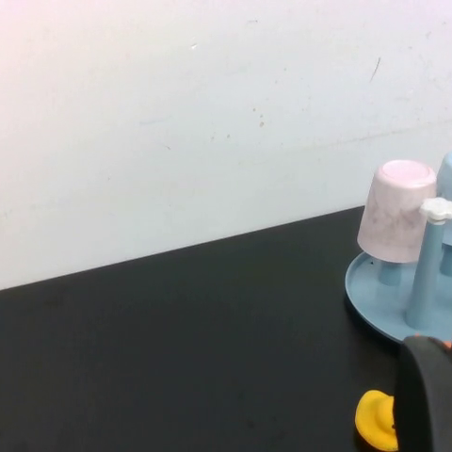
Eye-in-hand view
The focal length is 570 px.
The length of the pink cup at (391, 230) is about 10.6 centimeters.
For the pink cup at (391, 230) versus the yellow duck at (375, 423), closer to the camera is the yellow duck.
